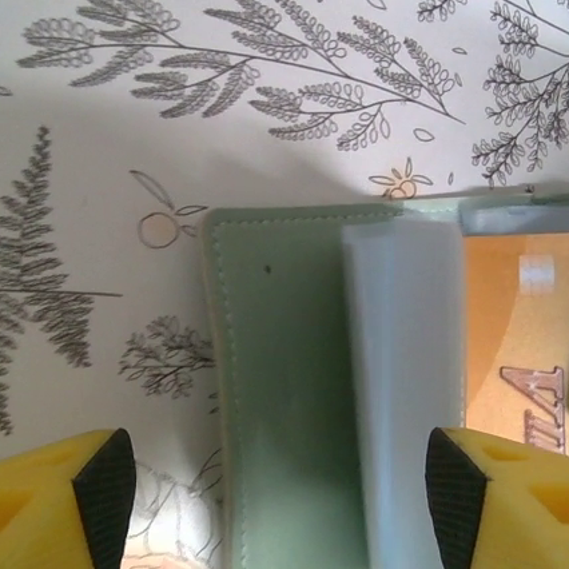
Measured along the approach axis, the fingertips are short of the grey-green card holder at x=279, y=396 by 2.4 centimeters.
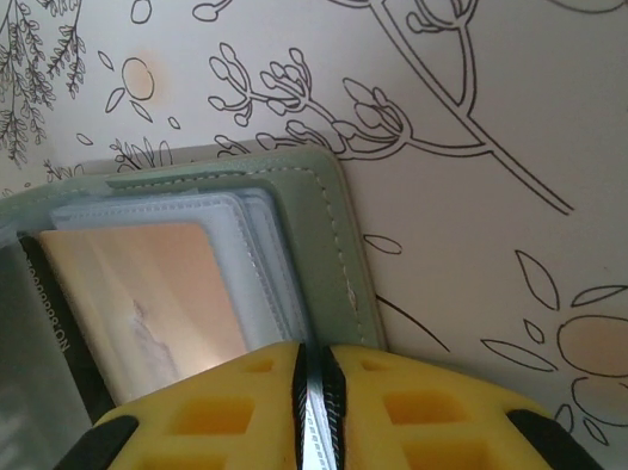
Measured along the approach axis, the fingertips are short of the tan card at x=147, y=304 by 1.8 centimeters.
